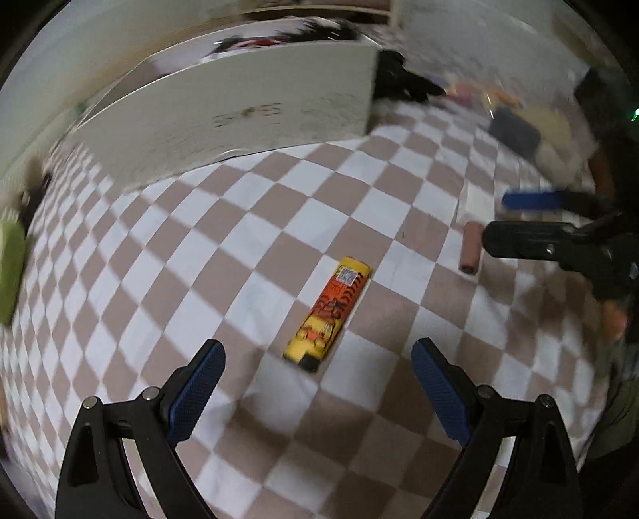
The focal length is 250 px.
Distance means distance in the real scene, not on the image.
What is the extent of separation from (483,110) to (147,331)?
1.662 feet

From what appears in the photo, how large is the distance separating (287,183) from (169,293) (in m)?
0.137

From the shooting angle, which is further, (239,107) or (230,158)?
(230,158)

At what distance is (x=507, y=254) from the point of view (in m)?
0.096

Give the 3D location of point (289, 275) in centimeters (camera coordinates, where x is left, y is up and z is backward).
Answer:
(1.9, -0.1, -16.8)

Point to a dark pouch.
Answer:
[515, 129]

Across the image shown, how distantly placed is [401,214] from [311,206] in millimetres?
74

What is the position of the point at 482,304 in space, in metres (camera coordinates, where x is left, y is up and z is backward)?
(-0.125, -0.023, -0.154)

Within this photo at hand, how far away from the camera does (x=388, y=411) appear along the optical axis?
0.416 feet

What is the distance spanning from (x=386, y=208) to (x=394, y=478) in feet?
0.655

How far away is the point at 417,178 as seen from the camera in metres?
0.207

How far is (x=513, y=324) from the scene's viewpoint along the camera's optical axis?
145 millimetres

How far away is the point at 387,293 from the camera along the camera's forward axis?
161mm

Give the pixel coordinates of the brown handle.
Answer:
(469, 246)

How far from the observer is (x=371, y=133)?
23.8 centimetres

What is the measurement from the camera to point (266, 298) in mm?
161

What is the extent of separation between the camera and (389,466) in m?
0.110

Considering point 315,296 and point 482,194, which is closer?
point 315,296
